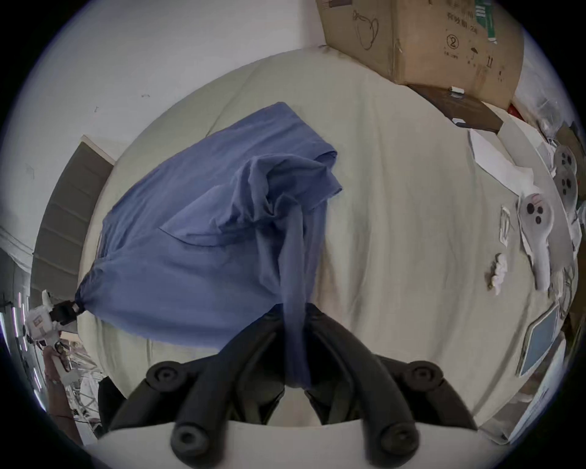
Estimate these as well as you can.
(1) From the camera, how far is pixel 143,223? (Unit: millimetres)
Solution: I'd say 232 mm.
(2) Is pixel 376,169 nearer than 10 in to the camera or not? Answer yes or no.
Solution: yes
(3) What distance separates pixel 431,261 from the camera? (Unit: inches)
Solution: Approximately 4.7 in.
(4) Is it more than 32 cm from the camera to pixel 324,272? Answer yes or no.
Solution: no
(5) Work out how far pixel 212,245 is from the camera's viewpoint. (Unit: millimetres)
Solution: Approximately 176 mm.
